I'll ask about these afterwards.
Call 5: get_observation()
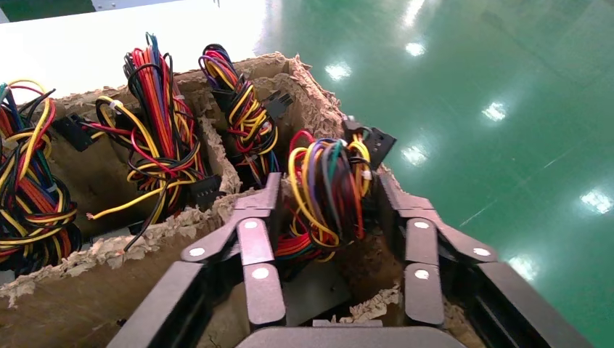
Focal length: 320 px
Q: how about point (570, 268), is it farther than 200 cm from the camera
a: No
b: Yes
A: a
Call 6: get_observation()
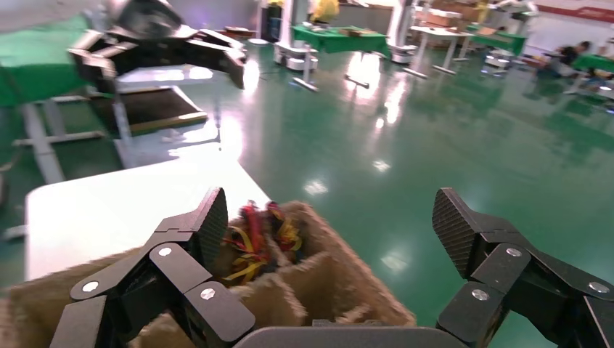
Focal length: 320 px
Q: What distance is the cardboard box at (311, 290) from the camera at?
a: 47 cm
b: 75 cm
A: a
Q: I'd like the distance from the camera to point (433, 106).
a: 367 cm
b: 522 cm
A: a
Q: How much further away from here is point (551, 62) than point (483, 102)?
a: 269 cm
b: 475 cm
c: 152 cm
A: c
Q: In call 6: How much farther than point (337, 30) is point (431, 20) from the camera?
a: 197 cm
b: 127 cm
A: a
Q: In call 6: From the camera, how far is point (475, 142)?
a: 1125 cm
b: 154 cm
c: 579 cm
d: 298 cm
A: d
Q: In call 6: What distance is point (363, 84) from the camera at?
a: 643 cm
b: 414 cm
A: b
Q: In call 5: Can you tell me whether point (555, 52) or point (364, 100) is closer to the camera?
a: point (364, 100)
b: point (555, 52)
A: a
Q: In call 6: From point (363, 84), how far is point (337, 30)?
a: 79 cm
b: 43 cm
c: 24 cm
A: a
